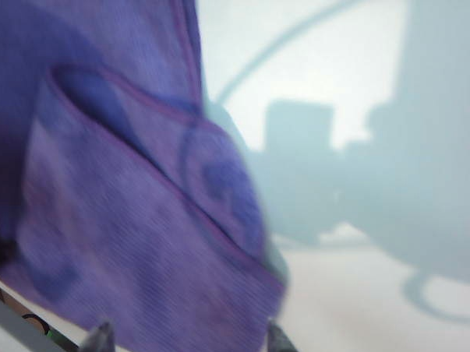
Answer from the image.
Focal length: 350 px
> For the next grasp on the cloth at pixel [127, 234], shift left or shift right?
To grasp the cloth at pixel [127, 234], the jaws have to slide left.
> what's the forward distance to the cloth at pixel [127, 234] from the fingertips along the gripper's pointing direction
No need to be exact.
The approach-axis offset between the TCP and the cloth at pixel [127, 234] is 9 centimetres.
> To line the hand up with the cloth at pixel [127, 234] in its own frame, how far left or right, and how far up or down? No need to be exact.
To line the gripper up with the cloth at pixel [127, 234] in its own frame, it should move 5 centimetres left and 4 centimetres down.
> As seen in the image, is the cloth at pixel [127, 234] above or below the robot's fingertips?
In the image, the cloth at pixel [127, 234] is above the robot's fingertips.
